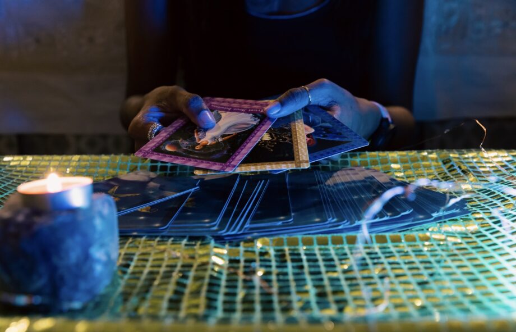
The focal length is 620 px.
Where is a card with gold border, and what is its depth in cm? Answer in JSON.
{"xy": [276, 148], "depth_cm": 45.8}
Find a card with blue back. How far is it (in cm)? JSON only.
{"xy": [143, 189], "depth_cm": 44.9}
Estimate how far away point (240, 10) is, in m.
0.713
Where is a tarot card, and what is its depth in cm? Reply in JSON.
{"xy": [211, 140], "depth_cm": 47.7}
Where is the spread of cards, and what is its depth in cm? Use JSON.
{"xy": [270, 190], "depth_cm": 44.6}
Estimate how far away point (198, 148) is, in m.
0.468
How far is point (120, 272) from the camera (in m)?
0.348
